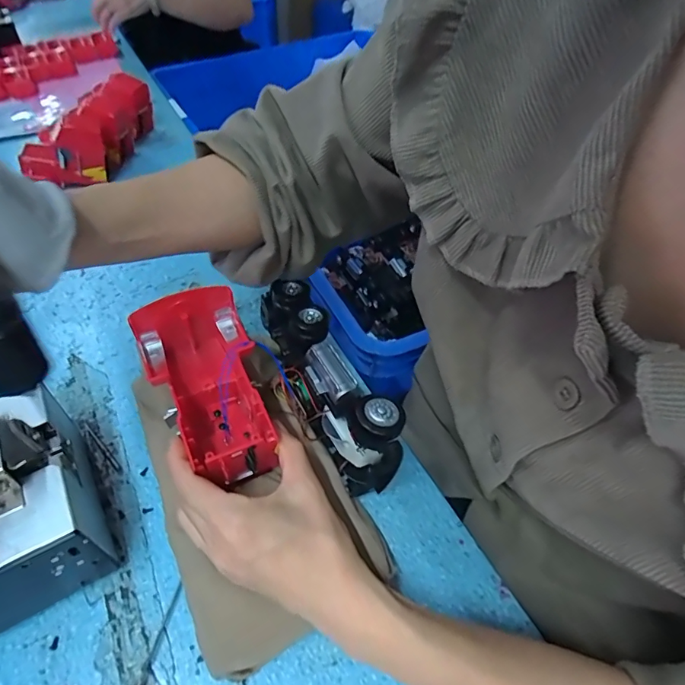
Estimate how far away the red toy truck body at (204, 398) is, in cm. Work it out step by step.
Opposite edges: (170, 294), (246, 480)
Real span ≈ 14.0 cm
Span in pixels = √((246 - 170)² + (480 - 294)²) = 201 px
Focal length ≈ 440 px
Depth = focal length · real span / span in pixels = 440 · 14.0 / 201 = 30.6 cm
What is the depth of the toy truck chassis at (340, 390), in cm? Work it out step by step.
Opposite edges: (274, 282), (393, 479)
Real span ≈ 18.9 cm
Span in pixels = √((393 - 274)² + (479 - 282)²) = 230 px
Depth = focal length · real span / span in pixels = 440 · 18.9 / 230 = 36.2 cm
